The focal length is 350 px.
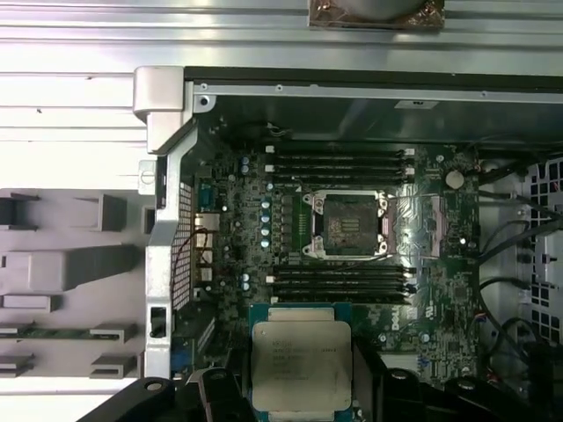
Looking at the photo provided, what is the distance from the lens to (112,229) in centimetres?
36.5

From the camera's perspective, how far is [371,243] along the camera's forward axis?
0.374 m

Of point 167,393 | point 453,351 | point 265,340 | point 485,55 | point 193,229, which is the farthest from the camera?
point 485,55

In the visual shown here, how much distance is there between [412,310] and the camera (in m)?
0.375

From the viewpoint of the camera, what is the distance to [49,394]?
38.1 cm

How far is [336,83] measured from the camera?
9.11 inches

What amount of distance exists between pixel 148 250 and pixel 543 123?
335 millimetres

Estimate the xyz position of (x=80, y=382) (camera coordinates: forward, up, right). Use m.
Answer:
(0.380, -0.184, -0.220)

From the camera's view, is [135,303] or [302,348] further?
[135,303]

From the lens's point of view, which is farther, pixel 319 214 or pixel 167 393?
pixel 319 214

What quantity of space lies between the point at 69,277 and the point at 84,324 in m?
0.162

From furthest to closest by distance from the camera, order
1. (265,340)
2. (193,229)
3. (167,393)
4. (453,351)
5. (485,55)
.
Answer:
(485,55) > (453,351) > (193,229) > (265,340) > (167,393)

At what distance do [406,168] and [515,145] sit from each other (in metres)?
0.133

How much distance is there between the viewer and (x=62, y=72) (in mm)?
398

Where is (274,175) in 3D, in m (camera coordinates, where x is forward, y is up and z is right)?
(0.373, 0.043, -0.007)

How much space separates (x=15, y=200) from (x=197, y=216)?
0.212 metres

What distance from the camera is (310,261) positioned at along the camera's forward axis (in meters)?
0.374

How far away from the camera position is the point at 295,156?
0.377 meters

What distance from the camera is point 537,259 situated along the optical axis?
0.996ft

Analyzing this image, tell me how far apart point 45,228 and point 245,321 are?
246 mm

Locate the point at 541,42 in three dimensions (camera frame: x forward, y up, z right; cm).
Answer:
(40.8, 20.6, 30.9)

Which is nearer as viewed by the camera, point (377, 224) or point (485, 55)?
point (377, 224)

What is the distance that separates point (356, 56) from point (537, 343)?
35.5 centimetres
